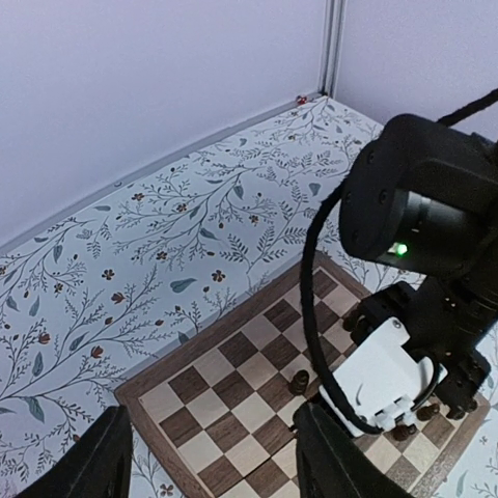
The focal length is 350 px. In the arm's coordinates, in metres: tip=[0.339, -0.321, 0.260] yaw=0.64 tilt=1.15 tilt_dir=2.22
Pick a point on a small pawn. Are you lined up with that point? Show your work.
Small pawn: at (302, 378)
Going straight down, the gripper lands at: (222, 472)
Gap right in the image ≈ 0.074 m
Gap up in the image ≈ 0.083 m
Image right, in the arm's axes = (cos(yaw), sin(yaw)) = (cos(0.64), sin(0.64)) = (0.802, 0.597)
Image up, in the arm's axes = (-sin(yaw), cos(yaw)) = (-0.597, 0.802)
Move = gap right × image right + gap up × image up = 0.074 × (0.802, 0.597) + 0.083 × (-0.597, 0.802) = (0.010, 0.111) m
Goal = tip + move = (0.339, -0.321) + (0.010, 0.111) = (0.349, -0.210) m
Distance to move = √(0.010² + 0.111²) = 0.111 m
Lined up (within 0.02 m)? 0.111 ≥ 0.02, so no
